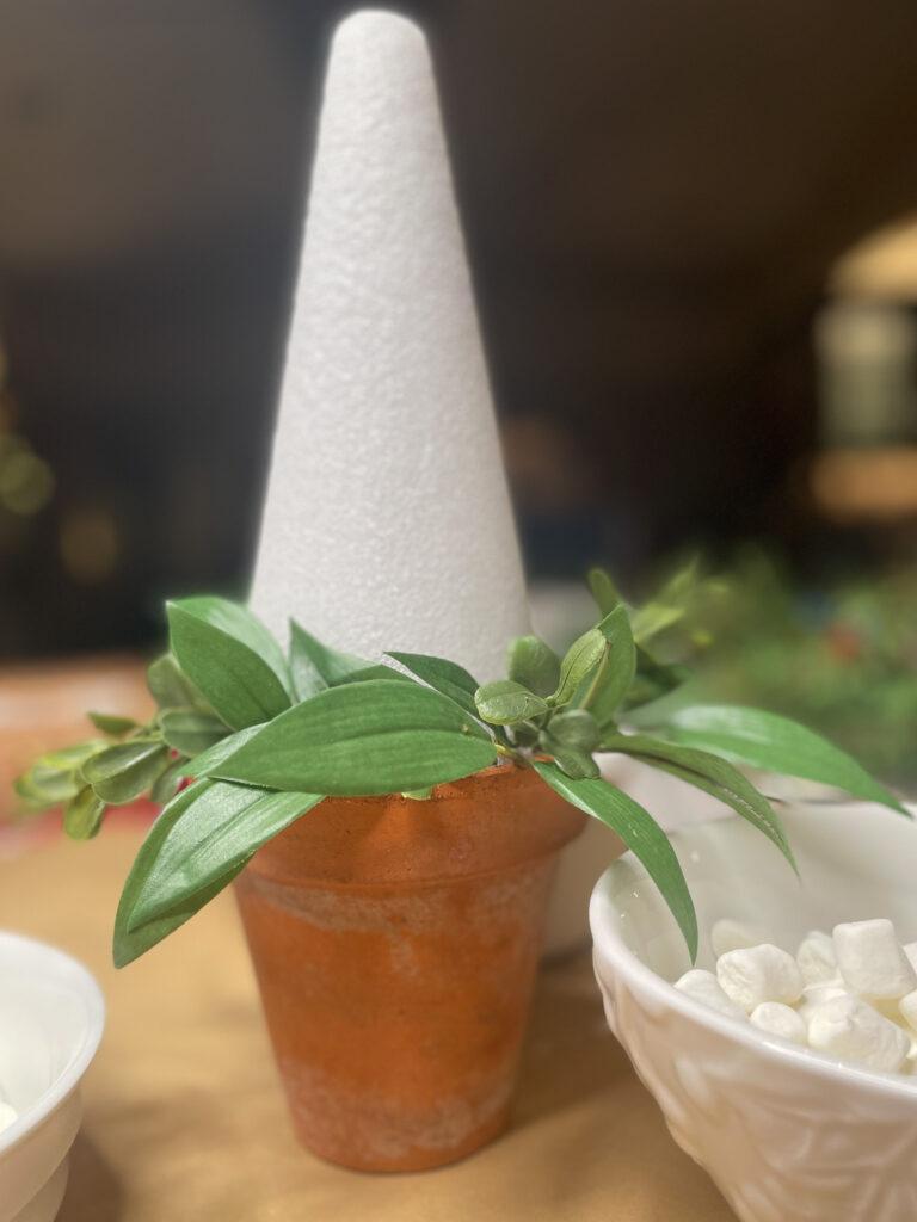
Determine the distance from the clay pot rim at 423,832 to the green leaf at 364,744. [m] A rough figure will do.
Somewhere around 0.04 m.

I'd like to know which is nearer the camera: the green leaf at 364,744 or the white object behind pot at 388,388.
The green leaf, by the look of it.

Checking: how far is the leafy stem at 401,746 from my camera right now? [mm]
Maybe 414 mm.

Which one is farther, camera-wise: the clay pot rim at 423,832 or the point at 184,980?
The point at 184,980, it's more distant.

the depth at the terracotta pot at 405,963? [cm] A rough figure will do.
It's roughly 46 cm from the lens.

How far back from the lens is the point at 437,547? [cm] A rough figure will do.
About 49 cm from the camera.

